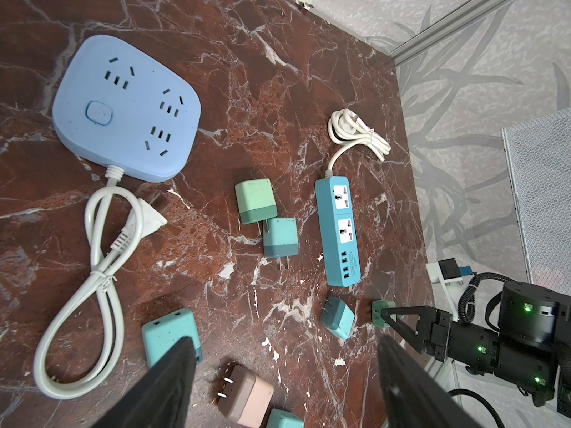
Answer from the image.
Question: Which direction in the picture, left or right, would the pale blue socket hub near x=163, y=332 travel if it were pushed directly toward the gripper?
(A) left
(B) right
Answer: (B)

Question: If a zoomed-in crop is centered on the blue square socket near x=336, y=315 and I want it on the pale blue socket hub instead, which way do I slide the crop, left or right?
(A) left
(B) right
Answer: (A)

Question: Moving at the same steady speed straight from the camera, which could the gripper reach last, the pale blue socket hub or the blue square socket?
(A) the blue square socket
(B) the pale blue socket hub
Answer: (A)

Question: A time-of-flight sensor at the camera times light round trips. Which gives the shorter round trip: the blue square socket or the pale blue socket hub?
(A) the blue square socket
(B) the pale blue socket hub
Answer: (B)

